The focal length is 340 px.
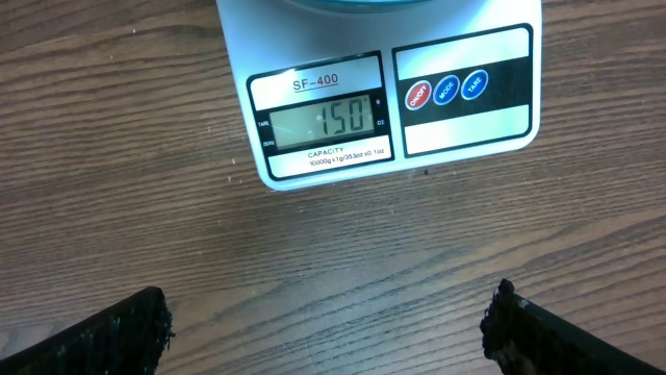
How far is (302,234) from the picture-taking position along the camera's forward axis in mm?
207

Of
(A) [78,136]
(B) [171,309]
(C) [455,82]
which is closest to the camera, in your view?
(C) [455,82]

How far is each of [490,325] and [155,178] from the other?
0.19 meters

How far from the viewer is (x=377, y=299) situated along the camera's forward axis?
0.707 ft

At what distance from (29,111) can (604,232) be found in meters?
0.35

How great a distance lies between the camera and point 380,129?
6.98 inches

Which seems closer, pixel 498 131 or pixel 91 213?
pixel 498 131

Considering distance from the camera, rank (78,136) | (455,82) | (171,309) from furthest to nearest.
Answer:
1. (171,309)
2. (78,136)
3. (455,82)

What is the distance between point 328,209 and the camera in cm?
20.4

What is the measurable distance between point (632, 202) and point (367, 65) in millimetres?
180

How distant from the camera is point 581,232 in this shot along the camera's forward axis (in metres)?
0.21

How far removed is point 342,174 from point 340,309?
3.60 inches

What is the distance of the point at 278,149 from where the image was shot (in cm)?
18.0

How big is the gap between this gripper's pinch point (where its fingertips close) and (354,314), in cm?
13.2

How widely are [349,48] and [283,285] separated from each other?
0.14 meters

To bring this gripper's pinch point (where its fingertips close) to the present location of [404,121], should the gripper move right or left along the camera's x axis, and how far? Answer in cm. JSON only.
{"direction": "right", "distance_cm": 3.7}

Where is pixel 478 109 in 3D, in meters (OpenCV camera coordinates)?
(0.074, -0.041, 0.175)

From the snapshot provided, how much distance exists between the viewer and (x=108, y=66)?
0.19 m

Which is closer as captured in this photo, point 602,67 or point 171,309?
point 602,67

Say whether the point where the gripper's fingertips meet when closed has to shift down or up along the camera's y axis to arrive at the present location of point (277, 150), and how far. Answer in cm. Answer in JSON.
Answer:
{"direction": "up", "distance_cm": 5.4}

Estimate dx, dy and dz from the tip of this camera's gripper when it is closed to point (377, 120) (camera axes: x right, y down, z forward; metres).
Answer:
(0.023, -0.069, 0.080)

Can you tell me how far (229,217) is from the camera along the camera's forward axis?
20.5 cm

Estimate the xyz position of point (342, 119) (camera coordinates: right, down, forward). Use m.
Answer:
(0.004, -0.036, 0.175)

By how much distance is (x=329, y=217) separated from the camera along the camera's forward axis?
0.20m

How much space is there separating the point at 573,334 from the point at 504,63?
14.0 centimetres

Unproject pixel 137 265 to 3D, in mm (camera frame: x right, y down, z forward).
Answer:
(-124, 48, 211)

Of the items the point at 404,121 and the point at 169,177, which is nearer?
the point at 404,121
